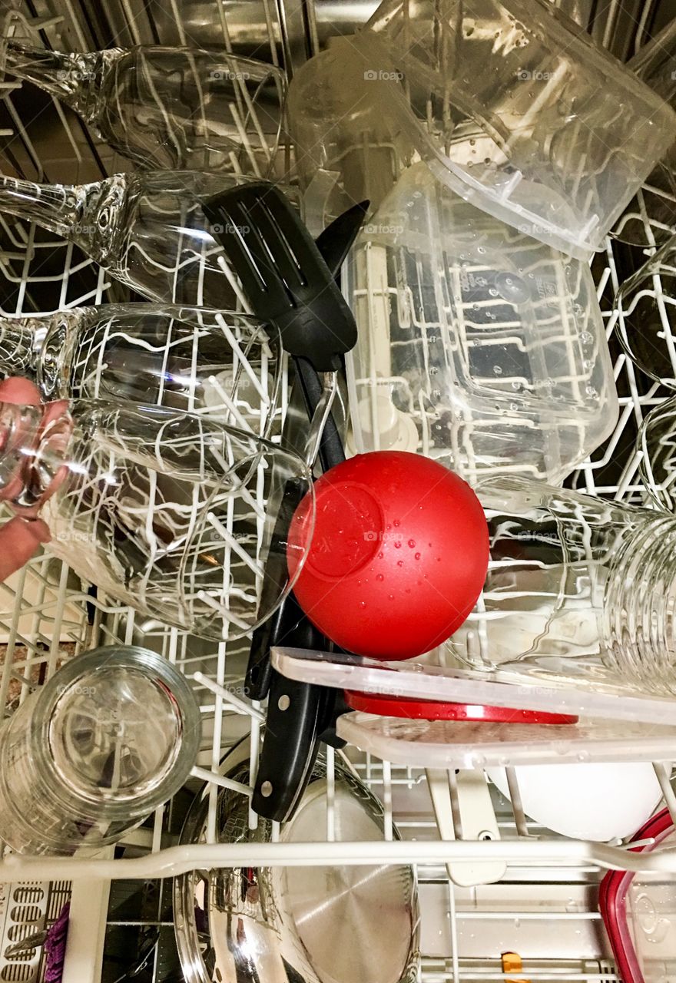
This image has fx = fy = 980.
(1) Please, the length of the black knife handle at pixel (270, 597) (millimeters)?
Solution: The estimated length of the black knife handle at pixel (270, 597) is 113 mm.
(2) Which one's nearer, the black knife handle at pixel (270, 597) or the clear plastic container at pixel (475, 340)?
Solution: In this photo, of the black knife handle at pixel (270, 597) and the clear plastic container at pixel (475, 340), the one closer to the camera is the black knife handle.
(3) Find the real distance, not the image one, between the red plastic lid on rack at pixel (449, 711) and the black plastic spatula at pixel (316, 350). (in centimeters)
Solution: In the real scene, the red plastic lid on rack at pixel (449, 711) and the black plastic spatula at pixel (316, 350) are separated by 21.2 cm, point to point.
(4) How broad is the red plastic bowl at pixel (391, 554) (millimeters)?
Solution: The red plastic bowl at pixel (391, 554) is roughly 95 mm across.
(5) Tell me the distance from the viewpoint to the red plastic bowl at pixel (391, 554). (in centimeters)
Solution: The distance from the camera to the red plastic bowl at pixel (391, 554) is 45.1 cm.
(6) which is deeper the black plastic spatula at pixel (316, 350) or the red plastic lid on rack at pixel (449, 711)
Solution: Of the black plastic spatula at pixel (316, 350) and the red plastic lid on rack at pixel (449, 711), the one sitting further away is the black plastic spatula.
